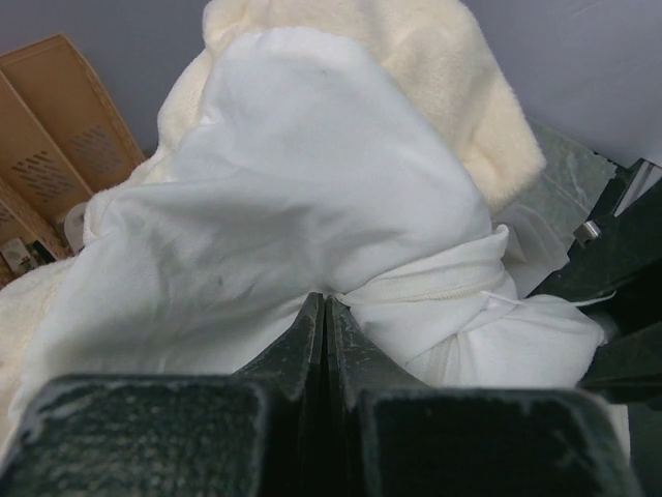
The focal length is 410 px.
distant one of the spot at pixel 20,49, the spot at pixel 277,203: the spot at pixel 20,49
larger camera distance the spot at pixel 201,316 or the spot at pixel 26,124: the spot at pixel 26,124
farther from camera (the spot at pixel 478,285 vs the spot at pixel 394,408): the spot at pixel 478,285
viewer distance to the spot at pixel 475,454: 3.0 cm
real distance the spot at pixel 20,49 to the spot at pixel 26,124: 9.1 cm
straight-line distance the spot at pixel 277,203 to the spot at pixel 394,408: 10.7 cm
